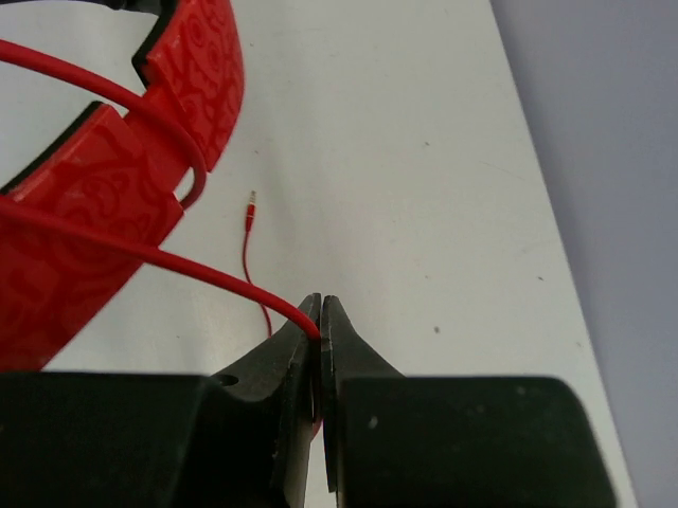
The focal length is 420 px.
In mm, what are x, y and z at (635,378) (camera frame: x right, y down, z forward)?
(341, 136, 473)

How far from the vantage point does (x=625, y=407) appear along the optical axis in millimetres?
488

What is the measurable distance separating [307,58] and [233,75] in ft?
1.23

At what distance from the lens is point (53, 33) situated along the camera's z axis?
1.125 feet

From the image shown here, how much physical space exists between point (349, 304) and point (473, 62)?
357mm

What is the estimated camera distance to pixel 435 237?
0.45 metres

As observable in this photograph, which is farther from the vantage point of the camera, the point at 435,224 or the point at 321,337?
the point at 435,224

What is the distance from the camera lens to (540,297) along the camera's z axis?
491 mm

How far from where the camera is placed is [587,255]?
50.3cm

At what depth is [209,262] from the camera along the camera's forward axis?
35.5cm

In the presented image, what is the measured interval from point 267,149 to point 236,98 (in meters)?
0.31

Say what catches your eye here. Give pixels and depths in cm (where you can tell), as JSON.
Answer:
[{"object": "thin red cord", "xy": [160, 257]}, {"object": "headband", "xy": [96, 202], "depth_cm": 6.7}]

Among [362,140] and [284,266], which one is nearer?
[284,266]

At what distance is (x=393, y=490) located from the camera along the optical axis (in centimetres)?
3.0

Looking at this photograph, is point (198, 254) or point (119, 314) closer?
point (119, 314)

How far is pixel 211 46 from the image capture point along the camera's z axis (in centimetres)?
8.8

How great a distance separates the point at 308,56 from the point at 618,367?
50.3 centimetres

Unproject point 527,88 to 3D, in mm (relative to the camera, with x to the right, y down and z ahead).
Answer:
(247, -226, 541)
